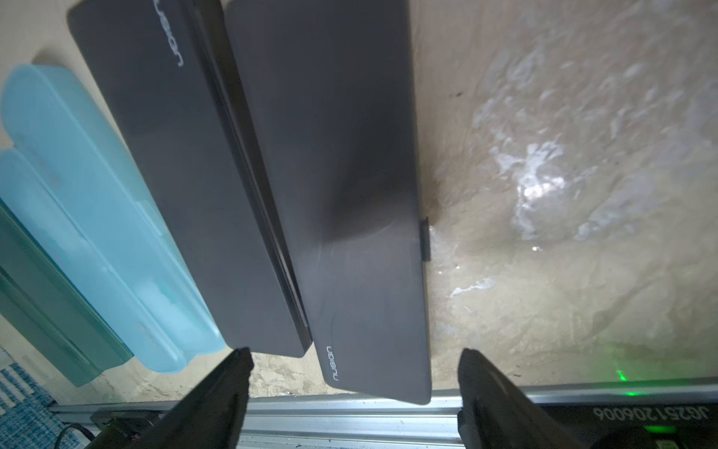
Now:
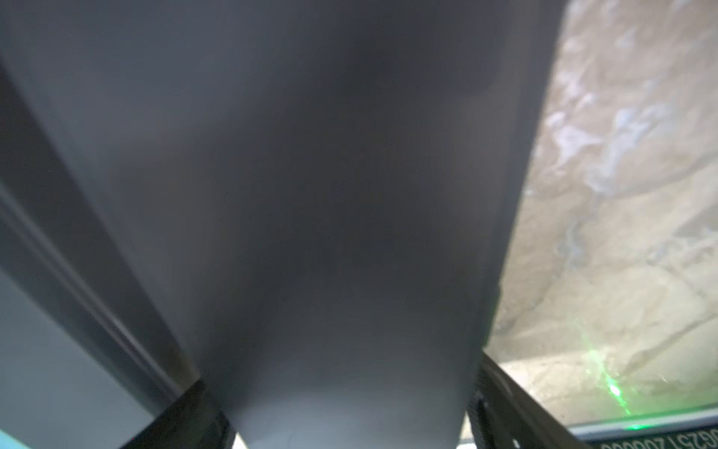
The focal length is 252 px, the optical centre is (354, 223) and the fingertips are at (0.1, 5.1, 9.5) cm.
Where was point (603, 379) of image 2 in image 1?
[577, 337]
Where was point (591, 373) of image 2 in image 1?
[565, 330]
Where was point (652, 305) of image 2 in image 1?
[594, 271]
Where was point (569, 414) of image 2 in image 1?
[559, 372]
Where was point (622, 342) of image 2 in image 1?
[582, 302]
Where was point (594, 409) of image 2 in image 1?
[580, 370]
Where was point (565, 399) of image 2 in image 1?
[551, 355]
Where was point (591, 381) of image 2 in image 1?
[568, 338]
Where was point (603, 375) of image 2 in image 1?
[575, 333]
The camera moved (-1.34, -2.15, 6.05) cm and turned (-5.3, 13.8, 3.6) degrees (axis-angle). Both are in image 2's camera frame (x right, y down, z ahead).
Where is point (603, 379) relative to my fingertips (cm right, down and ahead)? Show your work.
Same point in image 1: (577, 337)
Lens distortion: small
With the camera's turn undone = (577, 337) rotated by (5.3, -13.8, -3.6) degrees = (486, 285)
Disparity in x = 486 - 603 = -117 px
Pixels from centre = 486 - 354 = 132 px
Depth = (focal length * move right - pixels from centre * move ahead) / disparity = (252 * (-1.34) - 132 * 6.05) / (-117) = (-337.68 - 798.6) / (-117) = -1136.28 / (-117) = 9.7 cm
Right of the camera: about 9.7 cm
Down from the camera: about 5.7 cm
Offset = (right, down, depth) - fingertips = (9.7, 5.7, 9.7) - (0.1, 5.1, 9.5) = (9.6, 0.6, 0.2) cm
Would the fingertips close on that exact spot? no
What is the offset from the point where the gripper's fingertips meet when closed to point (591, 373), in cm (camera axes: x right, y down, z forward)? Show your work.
Same point in image 1: (565, 330)
Lens distortion: small
With the camera's turn undone = (565, 330) rotated by (5.3, -13.8, -3.6) degrees = (478, 281)
Disparity in x = 478 - 591 = -113 px
Pixels from centre = 478 - 354 = 124 px
Depth = (focal length * move right - pixels from centre * move ahead) / disparity = (252 * (-1.34) - 124 * 6.05) / (-113) = (-337.68 - 750.2) / (-113) = -1087.88 / (-113) = 9.6 cm
Right of the camera: about 9.1 cm
Down from the camera: about 5.4 cm
Offset = (right, down, depth) - fingertips = (9.1, 5.4, 9.6) - (0.1, 5.1, 9.5) = (9.0, 0.3, 0.1) cm
Would the fingertips close on that exact spot? no
